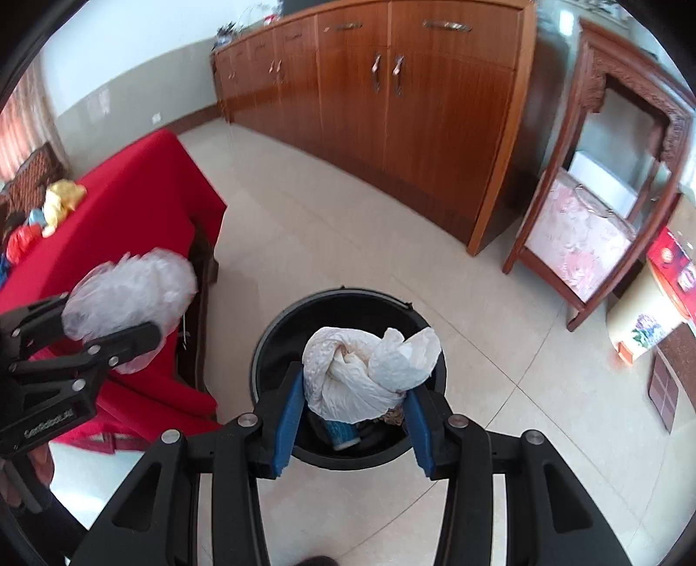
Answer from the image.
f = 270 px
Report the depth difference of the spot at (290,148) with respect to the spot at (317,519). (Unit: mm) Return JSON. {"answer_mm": 898}
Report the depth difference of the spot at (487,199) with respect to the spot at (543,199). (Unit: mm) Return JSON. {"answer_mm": 111}
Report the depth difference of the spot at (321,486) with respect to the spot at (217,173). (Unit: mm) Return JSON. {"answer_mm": -760}
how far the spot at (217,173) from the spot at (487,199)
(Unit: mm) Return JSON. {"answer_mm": 1285}
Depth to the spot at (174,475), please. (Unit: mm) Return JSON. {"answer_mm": 45}
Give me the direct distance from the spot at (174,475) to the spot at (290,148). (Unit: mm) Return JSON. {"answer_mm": 1542}
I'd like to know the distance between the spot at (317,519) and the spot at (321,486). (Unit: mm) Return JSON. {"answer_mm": 72}
